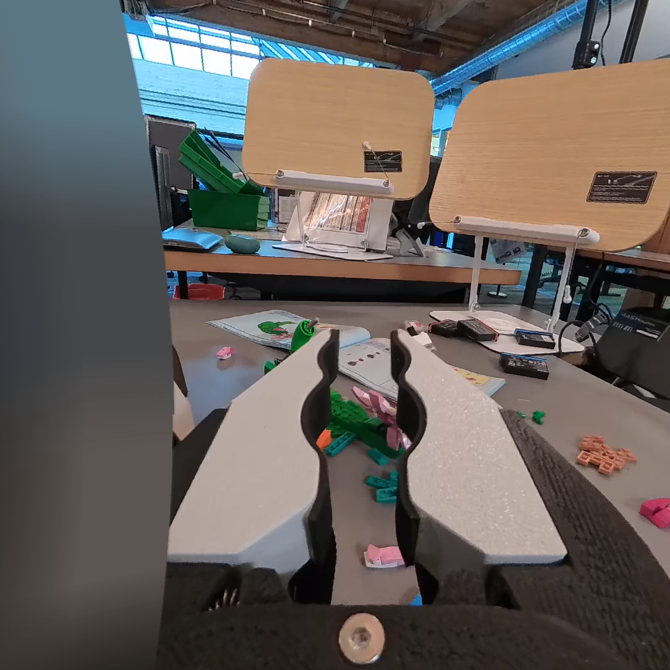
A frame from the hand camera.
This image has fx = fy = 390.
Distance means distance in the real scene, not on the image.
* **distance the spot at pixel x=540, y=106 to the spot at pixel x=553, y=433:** 502 millimetres
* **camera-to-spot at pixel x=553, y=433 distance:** 329 millimetres
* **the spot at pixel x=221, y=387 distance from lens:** 386 millimetres
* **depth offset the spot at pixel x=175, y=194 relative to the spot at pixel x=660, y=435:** 1455 millimetres
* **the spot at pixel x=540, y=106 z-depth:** 581 millimetres
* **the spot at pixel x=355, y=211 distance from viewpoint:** 906 millimetres
